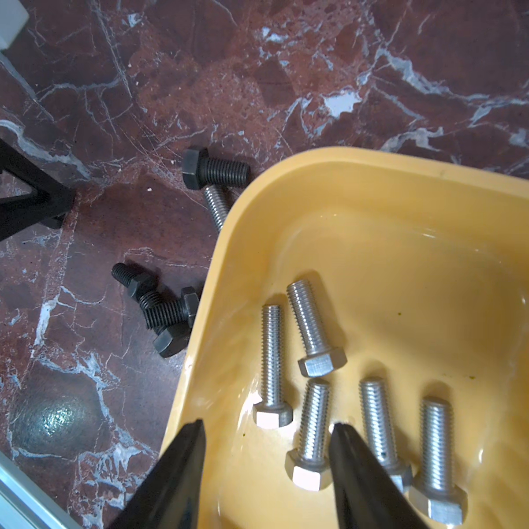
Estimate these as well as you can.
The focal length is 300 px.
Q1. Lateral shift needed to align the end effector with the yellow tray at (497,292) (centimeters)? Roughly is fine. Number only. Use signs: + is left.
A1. -12

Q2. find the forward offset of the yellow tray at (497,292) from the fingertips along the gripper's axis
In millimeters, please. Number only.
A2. 72

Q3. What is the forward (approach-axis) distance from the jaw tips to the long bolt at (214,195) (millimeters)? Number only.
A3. 128

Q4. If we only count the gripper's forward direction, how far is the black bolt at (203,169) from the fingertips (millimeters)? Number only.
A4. 129

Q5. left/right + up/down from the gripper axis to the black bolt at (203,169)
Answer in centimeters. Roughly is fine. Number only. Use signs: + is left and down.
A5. [4, -5]

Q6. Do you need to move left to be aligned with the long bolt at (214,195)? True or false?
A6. True.

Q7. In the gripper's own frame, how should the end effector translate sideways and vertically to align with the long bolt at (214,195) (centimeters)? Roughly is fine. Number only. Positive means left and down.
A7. [3, -4]

